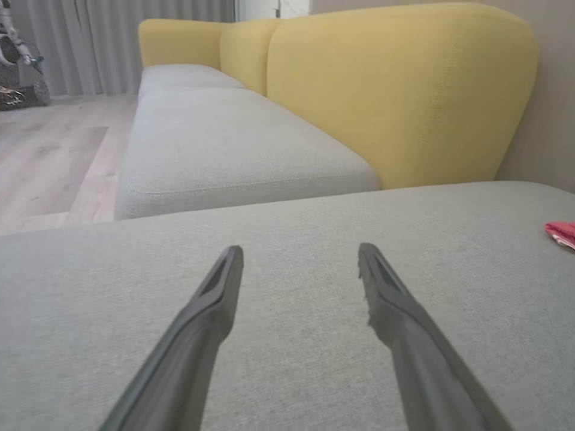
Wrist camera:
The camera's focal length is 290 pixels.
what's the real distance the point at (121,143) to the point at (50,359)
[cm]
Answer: Roughly 181.9 centimetres.
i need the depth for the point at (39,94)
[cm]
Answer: That's 249.1 centimetres.
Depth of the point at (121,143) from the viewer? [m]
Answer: Its depth is about 1.746 metres.
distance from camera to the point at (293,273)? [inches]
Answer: That's 11.0 inches.
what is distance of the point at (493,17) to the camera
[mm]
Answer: Depth: 550 millimetres.
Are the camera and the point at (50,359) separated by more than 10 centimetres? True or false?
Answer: True.
